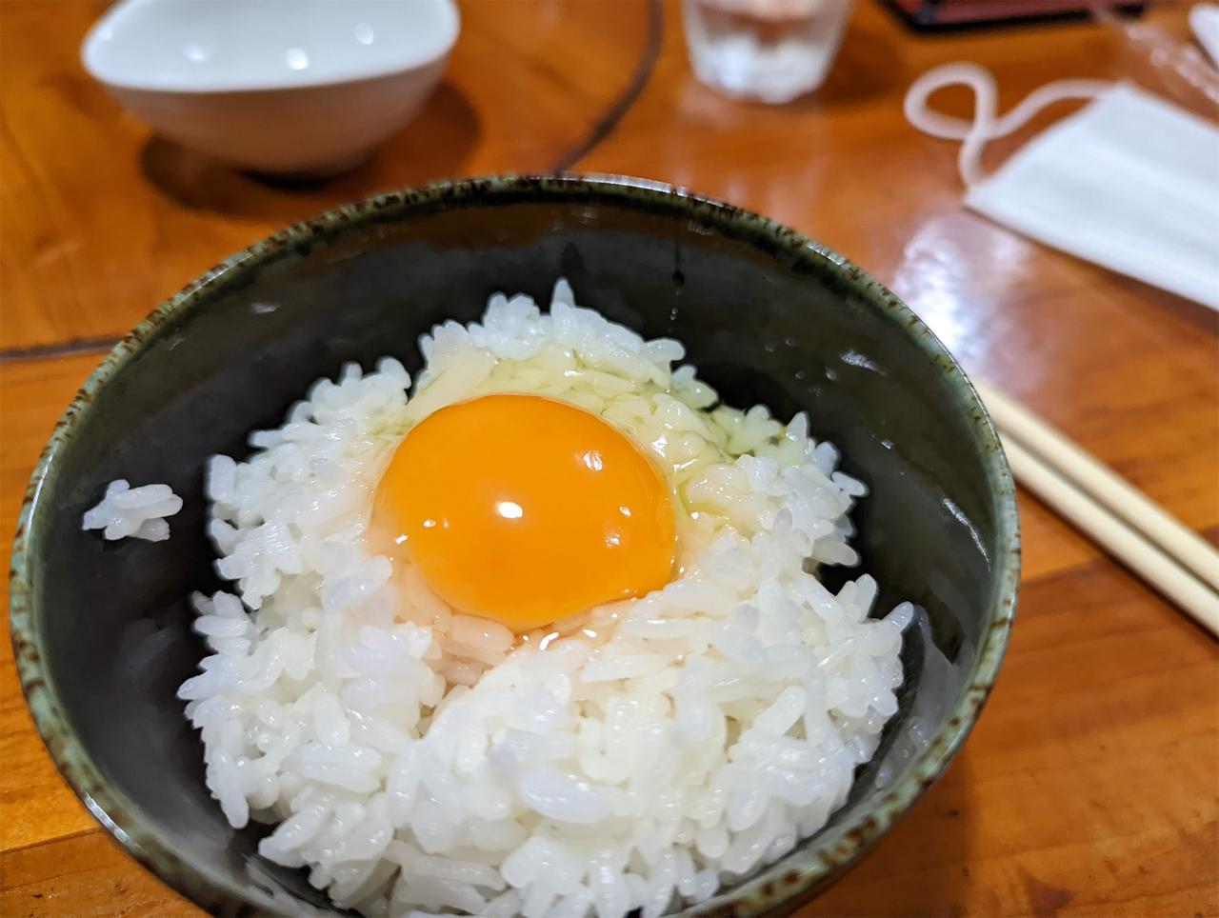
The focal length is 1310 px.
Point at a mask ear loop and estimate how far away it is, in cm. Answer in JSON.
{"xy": [983, 111], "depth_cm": 27.5}
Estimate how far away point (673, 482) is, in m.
0.185
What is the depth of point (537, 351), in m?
0.191
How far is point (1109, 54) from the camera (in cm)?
31.0
